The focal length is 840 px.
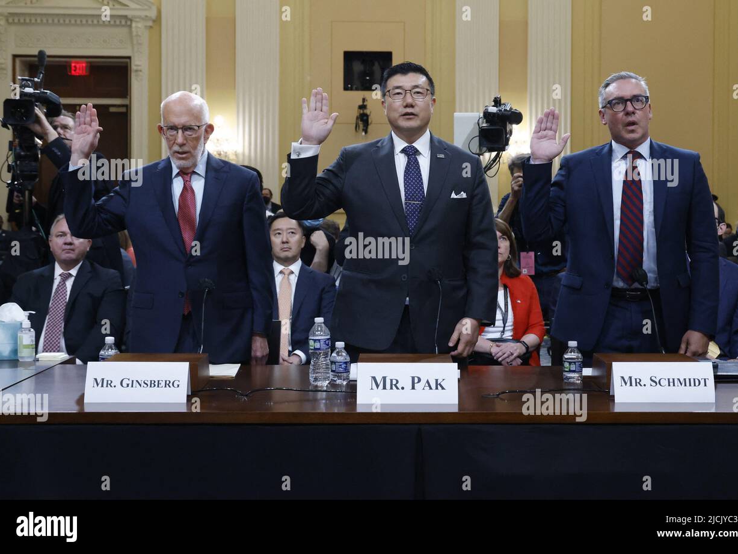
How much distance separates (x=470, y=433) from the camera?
1.80 meters

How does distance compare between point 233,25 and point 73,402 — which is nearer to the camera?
point 73,402

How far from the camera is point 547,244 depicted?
4.28 meters

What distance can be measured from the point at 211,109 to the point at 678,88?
5921 millimetres

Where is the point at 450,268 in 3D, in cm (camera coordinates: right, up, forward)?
(24, 3, 250)

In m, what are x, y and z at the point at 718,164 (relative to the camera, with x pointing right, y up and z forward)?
(4.54, 1.46, 10.85)

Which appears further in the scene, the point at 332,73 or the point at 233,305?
the point at 332,73

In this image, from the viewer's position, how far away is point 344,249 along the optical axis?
8.25ft

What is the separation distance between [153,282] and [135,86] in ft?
27.5

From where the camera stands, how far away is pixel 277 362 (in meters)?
2.83

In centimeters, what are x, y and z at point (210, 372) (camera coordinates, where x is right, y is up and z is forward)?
(-44, -27, 235)

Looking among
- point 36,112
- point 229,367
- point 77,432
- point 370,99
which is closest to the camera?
point 77,432

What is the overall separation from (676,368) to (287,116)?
8994 mm

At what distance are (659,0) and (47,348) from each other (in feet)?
30.6

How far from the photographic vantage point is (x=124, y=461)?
180cm

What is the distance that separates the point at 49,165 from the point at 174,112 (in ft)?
30.0

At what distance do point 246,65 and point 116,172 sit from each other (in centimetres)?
377

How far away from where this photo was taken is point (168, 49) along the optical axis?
1033 cm

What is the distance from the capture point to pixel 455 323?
2.48m

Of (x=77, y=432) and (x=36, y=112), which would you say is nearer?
(x=77, y=432)

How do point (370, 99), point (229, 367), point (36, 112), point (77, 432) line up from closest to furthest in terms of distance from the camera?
1. point (77, 432)
2. point (229, 367)
3. point (36, 112)
4. point (370, 99)

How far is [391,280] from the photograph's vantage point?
2.44 metres

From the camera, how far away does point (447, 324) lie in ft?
8.10
